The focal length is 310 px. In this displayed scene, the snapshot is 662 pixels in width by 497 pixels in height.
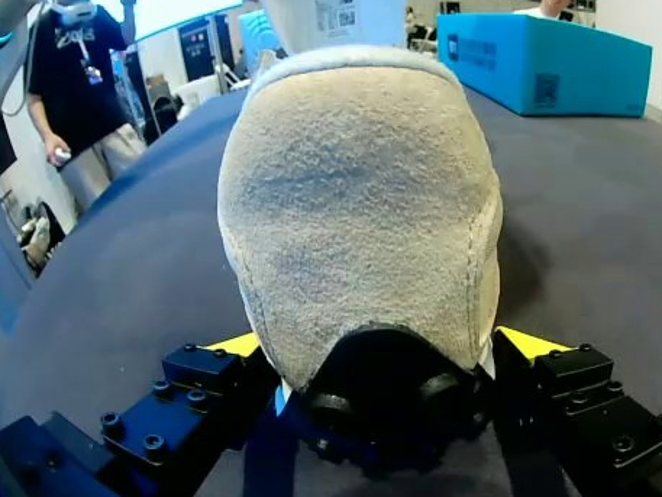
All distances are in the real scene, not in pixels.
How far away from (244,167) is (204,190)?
0.26m

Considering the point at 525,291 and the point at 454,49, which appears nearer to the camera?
the point at 525,291

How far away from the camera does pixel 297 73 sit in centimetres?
6.3

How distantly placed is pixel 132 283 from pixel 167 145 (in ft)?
1.28

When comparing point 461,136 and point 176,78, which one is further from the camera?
point 176,78

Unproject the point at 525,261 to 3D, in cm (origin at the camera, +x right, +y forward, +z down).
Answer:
(10.9, 14.9, 1.0)

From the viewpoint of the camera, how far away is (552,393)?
0.06 metres

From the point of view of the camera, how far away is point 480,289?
69 mm

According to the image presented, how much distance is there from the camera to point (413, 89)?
59 millimetres

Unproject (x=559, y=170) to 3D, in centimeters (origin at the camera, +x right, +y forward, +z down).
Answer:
(20.1, 20.8, -6.7)

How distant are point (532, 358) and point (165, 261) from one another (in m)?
0.24

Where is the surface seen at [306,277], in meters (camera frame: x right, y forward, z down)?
(-0.006, 0.070, 0.007)

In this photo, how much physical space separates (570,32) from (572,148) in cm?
17.8

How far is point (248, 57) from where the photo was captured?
274.7 centimetres

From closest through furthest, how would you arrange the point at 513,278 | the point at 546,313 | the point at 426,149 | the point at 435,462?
the point at 426,149 → the point at 435,462 → the point at 546,313 → the point at 513,278

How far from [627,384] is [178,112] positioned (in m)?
4.31

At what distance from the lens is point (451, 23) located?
0.44 meters

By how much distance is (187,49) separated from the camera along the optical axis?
3748 mm

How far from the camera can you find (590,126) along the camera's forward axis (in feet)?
0.89

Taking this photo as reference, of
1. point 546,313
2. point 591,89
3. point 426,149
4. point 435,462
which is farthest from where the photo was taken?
point 591,89

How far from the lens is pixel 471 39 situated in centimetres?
38.1

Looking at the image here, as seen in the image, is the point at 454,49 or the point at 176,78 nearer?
the point at 454,49

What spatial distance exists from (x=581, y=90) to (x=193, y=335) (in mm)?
515
